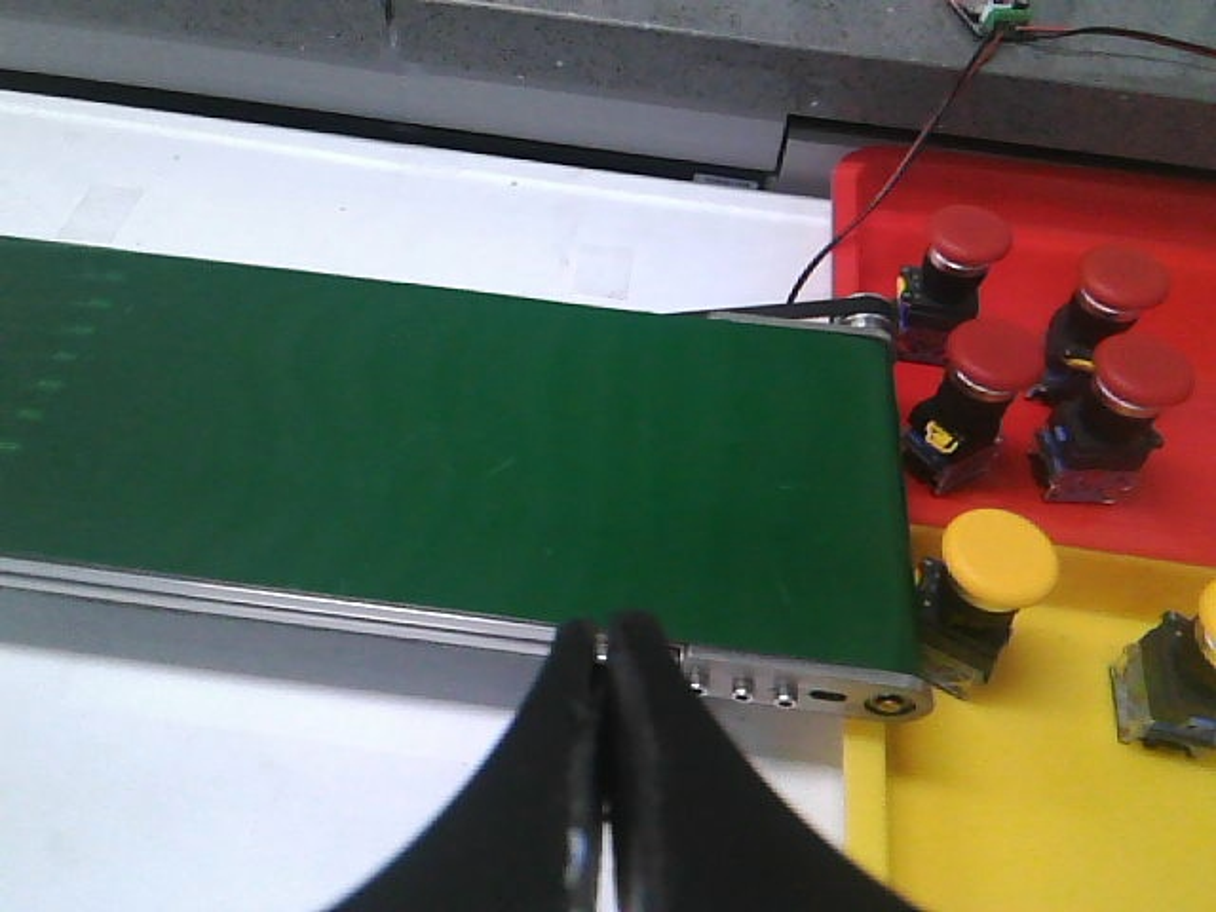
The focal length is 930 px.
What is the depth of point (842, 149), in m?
0.539
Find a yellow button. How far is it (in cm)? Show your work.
Location: (998, 555)
Opposite edges: (943, 560), (1057, 560)
Size in the image = 1057 − 943 = 114 px
True size ≈ 3.7 cm
Distance from the camera = focal length × true size ÷ size in the image = 930 × 3.7 ÷ 114 = 30.2 cm
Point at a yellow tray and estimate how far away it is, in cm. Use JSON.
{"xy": [1007, 798], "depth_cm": 34.1}
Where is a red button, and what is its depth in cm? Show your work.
Location: (969, 236)
Opposite edges: (931, 236), (1011, 236)
Size in the image = 1011 − 931 = 80 px
True size ≈ 3.5 cm
Distance from the camera = focal length × true size ÷ size in the image = 930 × 3.5 ÷ 80 = 40.7 cm
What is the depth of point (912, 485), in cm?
42.2
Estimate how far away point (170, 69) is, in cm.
57.0
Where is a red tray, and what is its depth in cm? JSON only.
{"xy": [1061, 209], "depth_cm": 53.2}
